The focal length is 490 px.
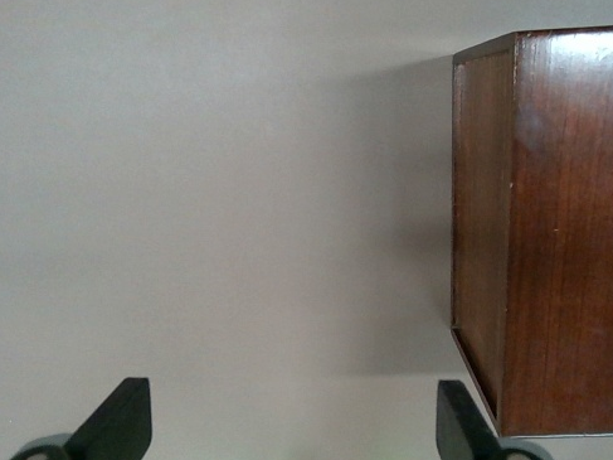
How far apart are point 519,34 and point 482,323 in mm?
273

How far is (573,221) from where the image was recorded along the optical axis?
14.79 inches

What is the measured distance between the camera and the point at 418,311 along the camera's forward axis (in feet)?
2.074

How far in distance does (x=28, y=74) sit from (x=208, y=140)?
230mm

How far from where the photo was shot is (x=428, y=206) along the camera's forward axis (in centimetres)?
59.4

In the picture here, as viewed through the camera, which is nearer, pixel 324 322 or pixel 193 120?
pixel 193 120

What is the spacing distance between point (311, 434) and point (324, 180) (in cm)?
36.2

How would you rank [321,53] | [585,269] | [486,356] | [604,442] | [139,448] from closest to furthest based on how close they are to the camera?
[139,448]
[585,269]
[486,356]
[321,53]
[604,442]

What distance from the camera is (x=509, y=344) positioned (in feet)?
1.333

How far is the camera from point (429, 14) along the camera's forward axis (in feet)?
1.765

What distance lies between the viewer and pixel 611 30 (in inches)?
13.35

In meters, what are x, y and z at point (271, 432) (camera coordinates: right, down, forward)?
(-0.049, 0.288, 0.698)

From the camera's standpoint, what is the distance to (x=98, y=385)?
0.698m

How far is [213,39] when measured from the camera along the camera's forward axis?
0.564m

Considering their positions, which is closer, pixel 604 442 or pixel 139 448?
pixel 139 448

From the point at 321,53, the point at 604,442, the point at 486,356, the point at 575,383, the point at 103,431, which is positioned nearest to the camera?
the point at 103,431

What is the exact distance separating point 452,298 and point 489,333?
0.164 m

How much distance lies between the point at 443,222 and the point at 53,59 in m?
0.510

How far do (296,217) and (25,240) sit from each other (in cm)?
35.8

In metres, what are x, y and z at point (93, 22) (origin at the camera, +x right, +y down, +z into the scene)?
(-0.248, -0.243, 0.570)

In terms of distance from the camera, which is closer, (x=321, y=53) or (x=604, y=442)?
(x=321, y=53)

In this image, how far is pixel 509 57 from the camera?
1.183 feet

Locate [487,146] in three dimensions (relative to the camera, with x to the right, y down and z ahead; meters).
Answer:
(0.163, -0.075, 0.431)
